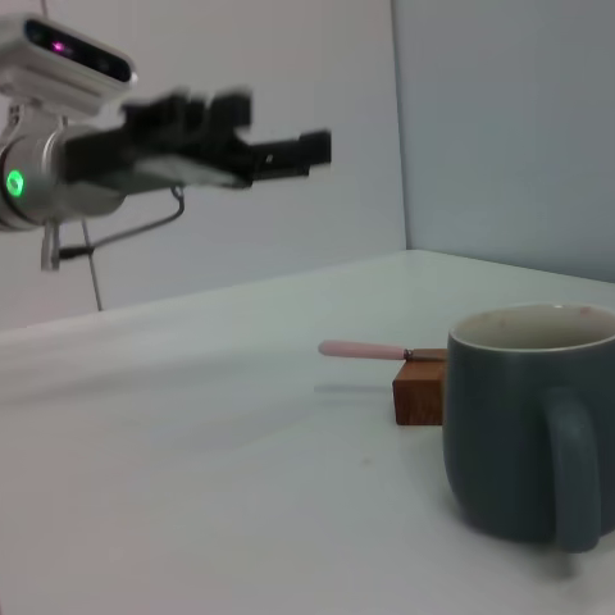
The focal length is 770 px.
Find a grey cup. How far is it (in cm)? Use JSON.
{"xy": [547, 432], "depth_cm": 30.1}
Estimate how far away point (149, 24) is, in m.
0.81
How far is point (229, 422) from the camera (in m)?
0.50
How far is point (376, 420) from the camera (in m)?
0.48
